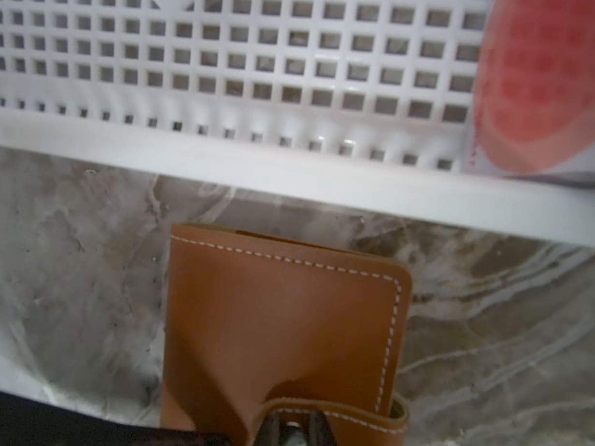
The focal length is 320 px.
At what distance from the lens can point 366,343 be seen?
0.284ft

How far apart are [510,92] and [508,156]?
0.013 meters

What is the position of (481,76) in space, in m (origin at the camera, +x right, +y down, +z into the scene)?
(0.048, -0.035, 0.088)

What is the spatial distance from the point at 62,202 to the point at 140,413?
0.085 m

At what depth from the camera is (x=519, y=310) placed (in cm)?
9.5

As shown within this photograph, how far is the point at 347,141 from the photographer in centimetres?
10.2

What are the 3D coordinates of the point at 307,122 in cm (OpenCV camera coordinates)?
(0.3, -2.9, 10.4)

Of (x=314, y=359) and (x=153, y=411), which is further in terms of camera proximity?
(x=153, y=411)

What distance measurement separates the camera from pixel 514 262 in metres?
0.095

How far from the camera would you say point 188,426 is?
104 mm

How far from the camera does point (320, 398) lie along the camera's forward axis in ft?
0.299

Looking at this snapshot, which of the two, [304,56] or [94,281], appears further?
[94,281]

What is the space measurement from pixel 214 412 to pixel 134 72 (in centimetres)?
11.0

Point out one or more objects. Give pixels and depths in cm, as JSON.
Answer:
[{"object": "white basket", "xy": [189, 50], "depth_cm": 10.9}, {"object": "tan card holder", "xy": [279, 320], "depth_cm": 9.3}, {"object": "marble table", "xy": [39, 270], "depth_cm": 13.3}, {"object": "credit card", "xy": [580, 70], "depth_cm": 5.6}]

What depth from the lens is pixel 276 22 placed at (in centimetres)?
10.2

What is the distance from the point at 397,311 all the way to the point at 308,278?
0.98 inches

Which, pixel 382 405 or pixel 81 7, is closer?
pixel 382 405

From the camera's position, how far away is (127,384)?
12.7 cm
